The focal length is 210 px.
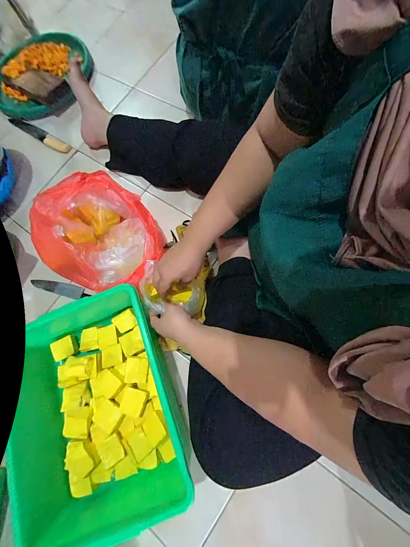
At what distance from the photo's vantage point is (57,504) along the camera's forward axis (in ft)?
1.387

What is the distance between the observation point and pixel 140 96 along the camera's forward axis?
28.84 inches

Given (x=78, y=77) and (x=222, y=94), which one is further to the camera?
(x=78, y=77)

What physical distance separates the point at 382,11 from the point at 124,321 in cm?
54.9

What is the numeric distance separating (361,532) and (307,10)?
0.913m

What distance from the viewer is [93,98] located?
2.089ft

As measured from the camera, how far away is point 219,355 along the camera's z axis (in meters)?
0.309

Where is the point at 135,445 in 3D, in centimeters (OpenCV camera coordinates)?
(-13.7, 33.9, 42.3)

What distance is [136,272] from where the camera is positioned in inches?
18.14

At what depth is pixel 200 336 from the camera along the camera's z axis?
338 mm

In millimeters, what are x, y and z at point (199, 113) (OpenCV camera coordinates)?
(-14, -410, 551)

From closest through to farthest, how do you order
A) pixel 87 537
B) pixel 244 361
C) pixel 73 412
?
pixel 244 361 → pixel 87 537 → pixel 73 412

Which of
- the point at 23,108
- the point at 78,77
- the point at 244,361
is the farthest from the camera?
the point at 23,108

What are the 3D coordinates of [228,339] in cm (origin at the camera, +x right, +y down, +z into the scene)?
(3.5, 10.1, 32.7)

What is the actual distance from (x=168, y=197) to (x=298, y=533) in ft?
2.620

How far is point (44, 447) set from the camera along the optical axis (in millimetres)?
497

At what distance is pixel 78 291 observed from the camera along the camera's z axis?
0.568 m

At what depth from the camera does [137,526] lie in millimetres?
330

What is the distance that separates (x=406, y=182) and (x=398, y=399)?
5.24 inches

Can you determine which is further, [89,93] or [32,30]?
[32,30]

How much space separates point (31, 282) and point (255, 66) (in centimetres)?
75.2

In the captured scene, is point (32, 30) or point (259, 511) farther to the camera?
point (32, 30)

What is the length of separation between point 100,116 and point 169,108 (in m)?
0.229
